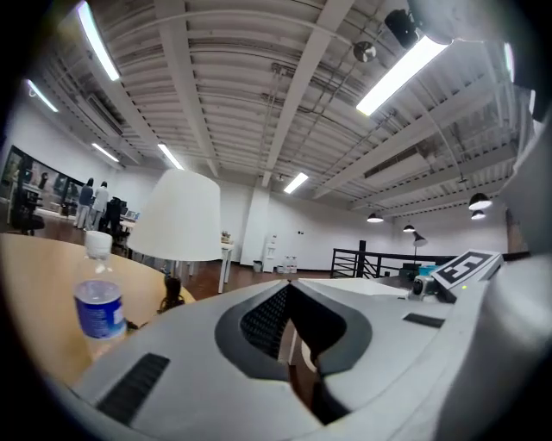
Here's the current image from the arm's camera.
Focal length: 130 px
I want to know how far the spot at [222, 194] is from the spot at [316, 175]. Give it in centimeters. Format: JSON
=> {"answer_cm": 276.6}
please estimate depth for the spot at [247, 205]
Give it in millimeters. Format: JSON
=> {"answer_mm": 3841}
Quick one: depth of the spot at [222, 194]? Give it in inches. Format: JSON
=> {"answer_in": 143.6}
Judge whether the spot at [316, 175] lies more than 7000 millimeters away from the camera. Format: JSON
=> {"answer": false}
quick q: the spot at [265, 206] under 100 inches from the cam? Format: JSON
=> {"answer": false}
